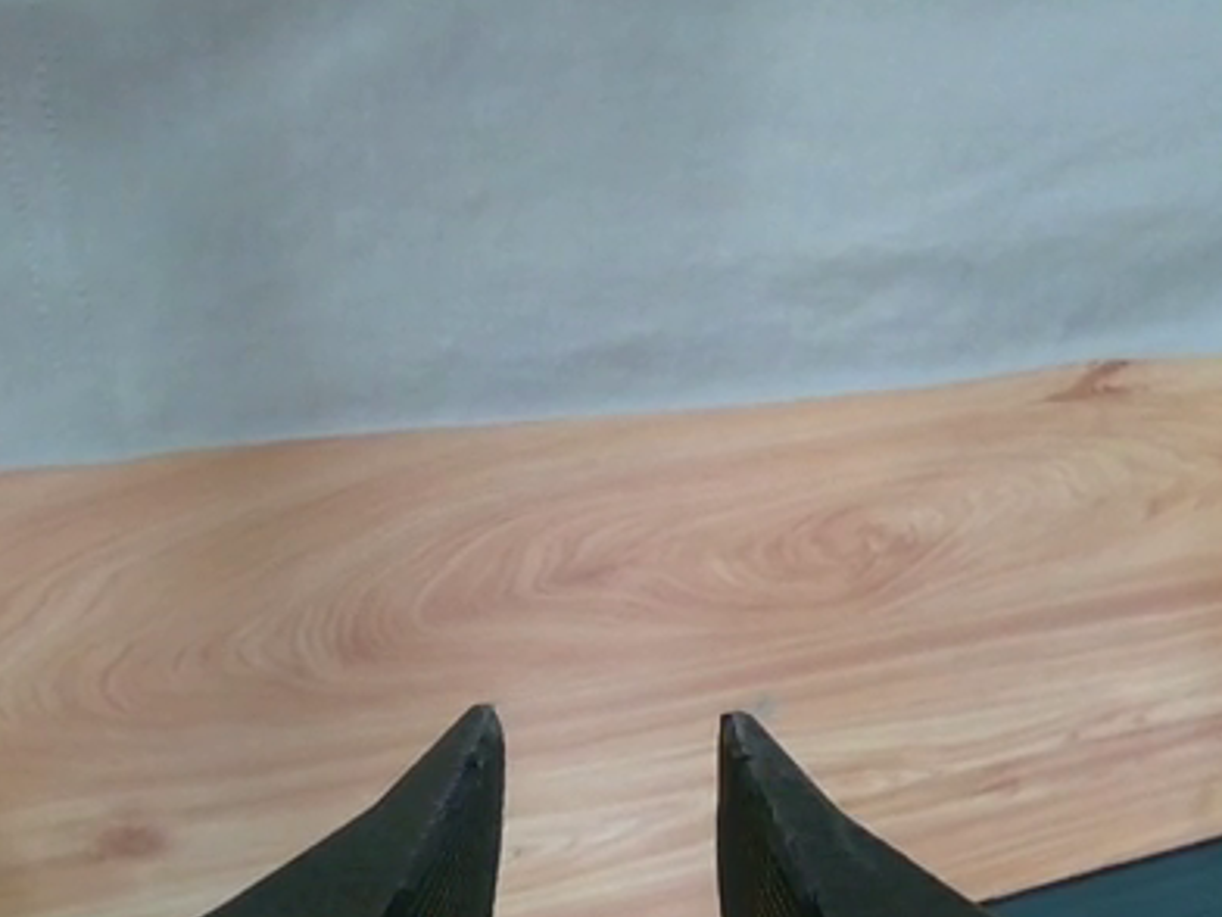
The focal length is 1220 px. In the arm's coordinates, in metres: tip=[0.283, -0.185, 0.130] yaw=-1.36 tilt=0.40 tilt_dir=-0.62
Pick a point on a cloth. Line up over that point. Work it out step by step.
Cloth: at (316, 126)
Where the gripper would land: (433, 356)
Offset right in the picture ≈ -0.018 m
Offset up in the picture ≈ 0.046 m
Picture right, in the arm's axes = (cos(yaw), sin(yaw)) = (cos(-1.36), sin(-1.36)) = (0.209, -0.978)
Picture up, in the arm's axes = (-sin(yaw), cos(yaw)) = (0.978, 0.209)
Move = offset right × picture right + offset up × picture up = -0.018 × (0.209, -0.978) + 0.046 × (0.978, 0.209) = (0.041, 0.027) m
Goal = tip + move = (0.283, -0.185) + (0.041, 0.027) = (0.324, -0.158) m
Length of the move = √(0.041² + 0.027²) = 0.049 m
Lined up already (within 0.02 m)? 0.049 ≥ 0.02, so no
